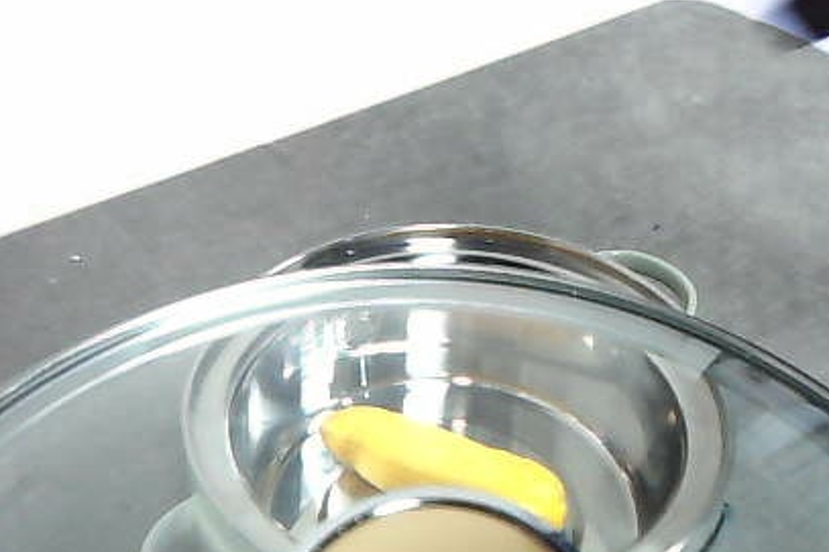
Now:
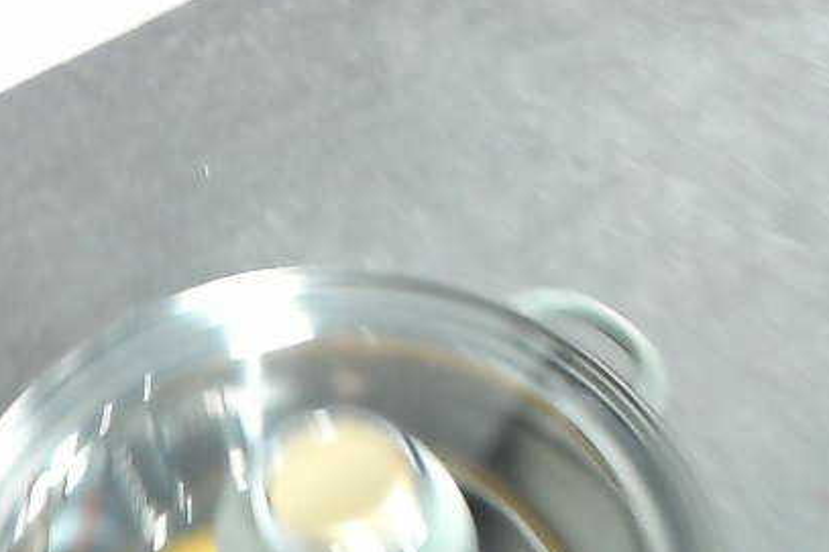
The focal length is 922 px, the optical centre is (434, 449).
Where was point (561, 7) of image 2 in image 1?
[648, 126]
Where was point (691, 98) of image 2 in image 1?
[750, 190]
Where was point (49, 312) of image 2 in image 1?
hidden
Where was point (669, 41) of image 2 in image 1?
[734, 152]
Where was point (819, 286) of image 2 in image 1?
out of view
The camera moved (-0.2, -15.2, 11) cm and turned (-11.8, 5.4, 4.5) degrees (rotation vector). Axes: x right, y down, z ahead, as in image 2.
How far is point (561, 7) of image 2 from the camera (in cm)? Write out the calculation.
In image 1: (648, 126)
Lens distortion: small
Corrected for the turn = (648, 126) rotated by (11.8, -5.4, -4.5) degrees = (539, -114)
Shift in y = -114 - 7 = -121 px
Pixels from centre = -114 - 449 = -563 px
Depth = (focal length × move down - pixels from centre × move ahead) / shift = (922 × (-15.2) - (-563) × 11) / (-121) = (-14014.4 - (-6193)) / (-121) = -7821.4 / (-121) = 64.6 cm
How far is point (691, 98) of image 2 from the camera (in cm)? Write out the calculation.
In image 1: (750, 190)
Lens distortion: small
Corrected for the turn = (750, 190) rotated by (11.8, -5.4, -4.5) degrees = (648, -43)
Shift in y = -43 - 98 = -141 px
Pixels from centre = -43 - 449 = -492 px
Depth = (focal length × move down - pixels from centre × move ahead) / shift = (922 × (-15.2) - (-492) × 11) / (-141) = (-14014.4 - (-5412)) / (-141) = -8602.4 / (-141) = 61.0 cm
